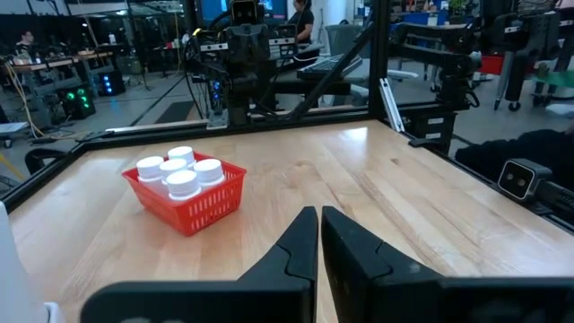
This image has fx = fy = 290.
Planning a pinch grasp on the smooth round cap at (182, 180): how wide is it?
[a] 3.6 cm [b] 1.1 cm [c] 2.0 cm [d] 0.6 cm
a
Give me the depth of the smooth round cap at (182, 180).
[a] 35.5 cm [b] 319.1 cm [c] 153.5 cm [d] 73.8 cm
a
